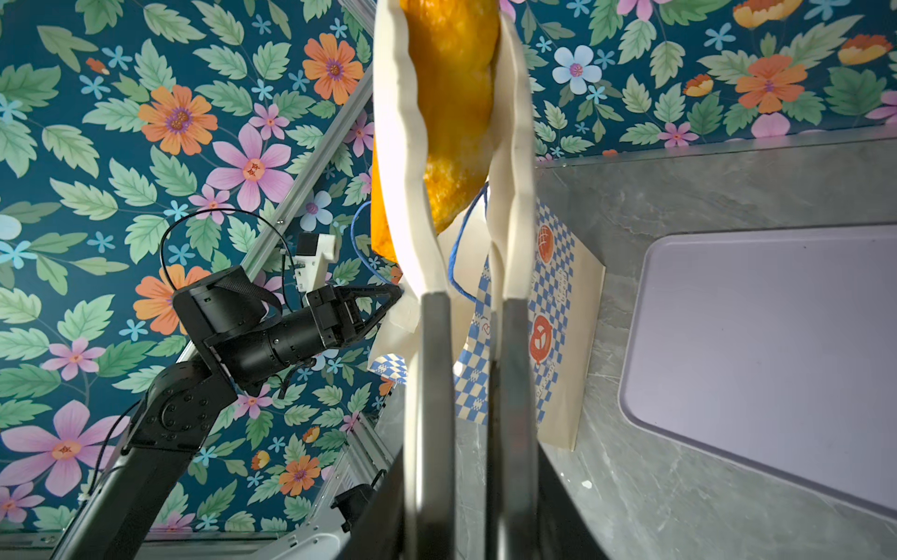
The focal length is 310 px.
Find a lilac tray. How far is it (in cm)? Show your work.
Position in the image: (761, 364)
Edge pixels: (758, 231), (758, 470)
Apparent size = 470 - 231 = 239 px
Real size ~ 27.1 cm
Depth = focal length * real size / apparent size = 310 * 27.1 / 239 = 35.2 cm
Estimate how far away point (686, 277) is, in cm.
45.1
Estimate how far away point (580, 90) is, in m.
0.58
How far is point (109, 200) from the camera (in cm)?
48.4
